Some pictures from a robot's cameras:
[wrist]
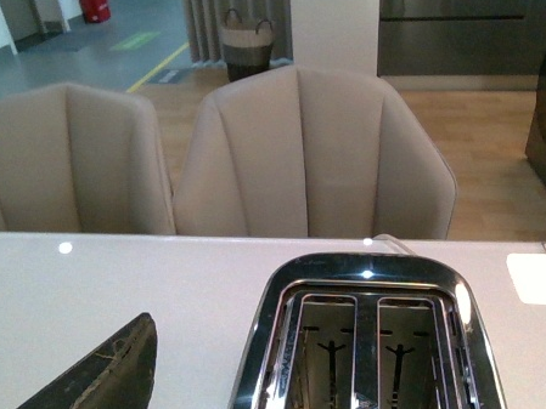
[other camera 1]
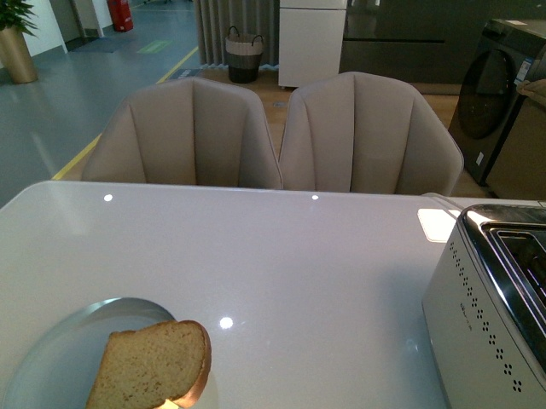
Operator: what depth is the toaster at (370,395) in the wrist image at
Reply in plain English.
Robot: Roughly 26.7 cm from the viewpoint.
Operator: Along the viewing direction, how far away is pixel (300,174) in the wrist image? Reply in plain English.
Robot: The camera is 93.4 cm from pixel (300,174) in the wrist image.
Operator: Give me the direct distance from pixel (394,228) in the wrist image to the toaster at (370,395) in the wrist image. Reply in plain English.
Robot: It's about 67.2 cm.
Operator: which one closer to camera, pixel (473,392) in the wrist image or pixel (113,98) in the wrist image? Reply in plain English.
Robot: Pixel (473,392) in the wrist image is nearer the lens.
